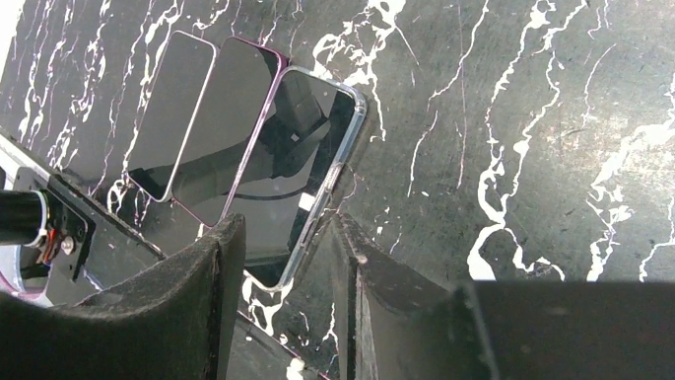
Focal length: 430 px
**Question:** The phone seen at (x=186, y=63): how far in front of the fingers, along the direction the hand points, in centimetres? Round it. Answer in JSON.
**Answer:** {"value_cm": 23}

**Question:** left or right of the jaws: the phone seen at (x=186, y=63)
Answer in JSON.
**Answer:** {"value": "left"}

